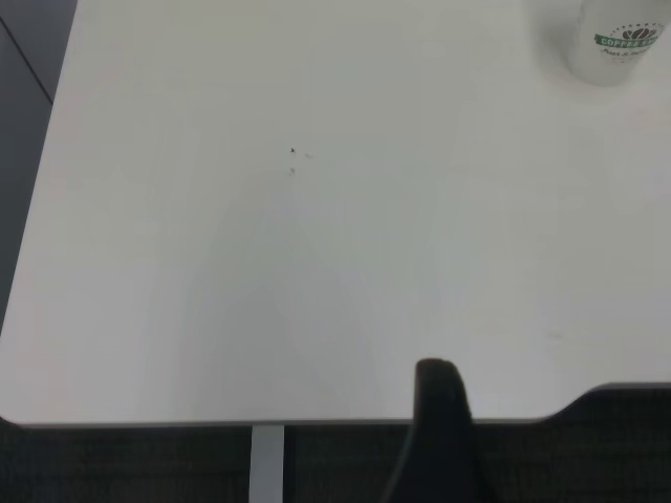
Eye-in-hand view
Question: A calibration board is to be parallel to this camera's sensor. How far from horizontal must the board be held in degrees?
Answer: 26

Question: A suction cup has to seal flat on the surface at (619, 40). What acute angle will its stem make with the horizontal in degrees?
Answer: 0

